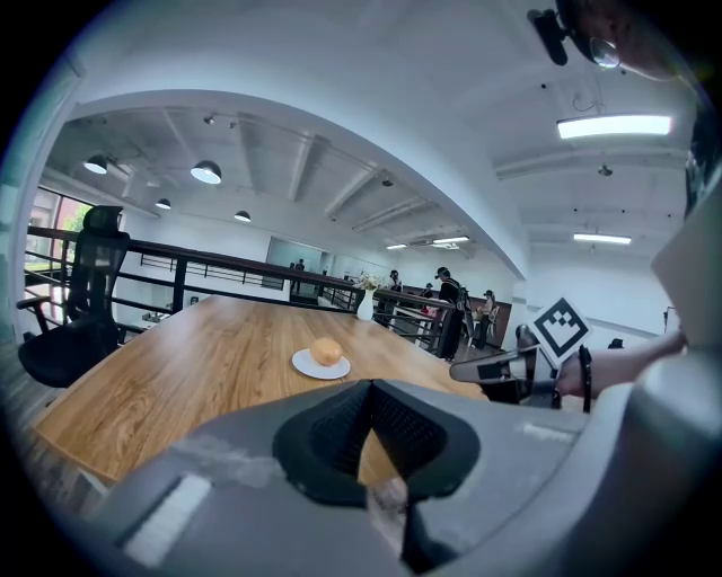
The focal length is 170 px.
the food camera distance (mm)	407
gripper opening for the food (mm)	79
